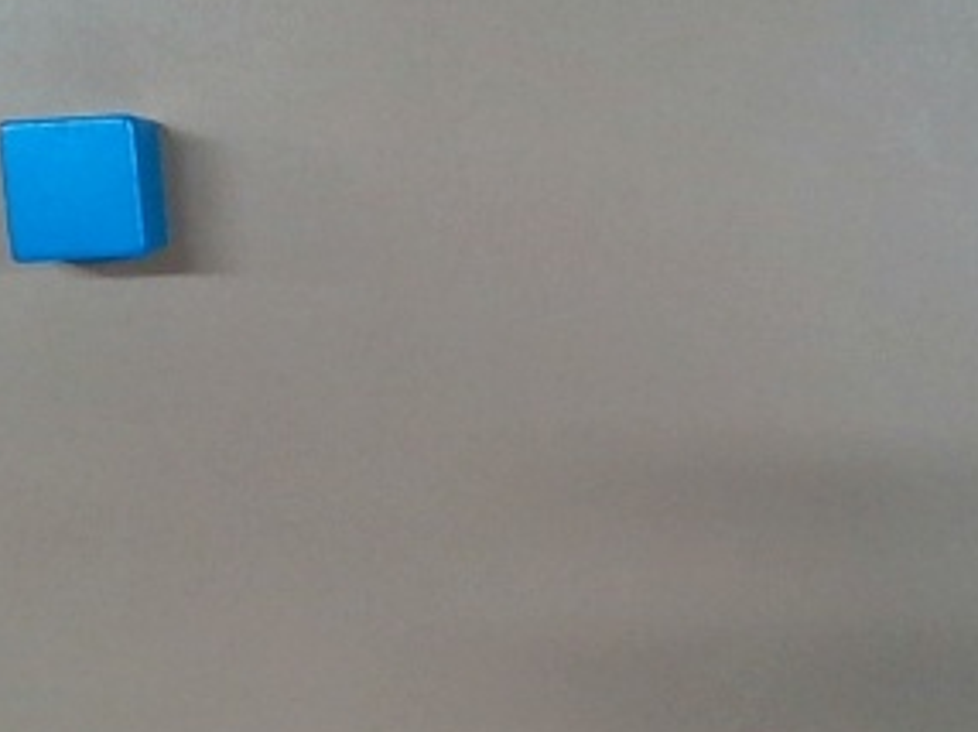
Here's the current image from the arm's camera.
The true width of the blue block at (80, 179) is 0.056 metres.
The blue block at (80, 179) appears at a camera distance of 0.471 metres.
